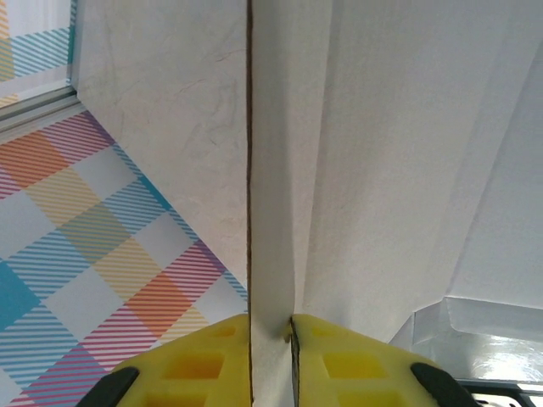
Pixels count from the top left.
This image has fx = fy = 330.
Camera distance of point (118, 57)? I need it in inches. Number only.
18.7
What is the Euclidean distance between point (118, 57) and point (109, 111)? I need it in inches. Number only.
4.9
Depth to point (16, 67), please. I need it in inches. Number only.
20.3
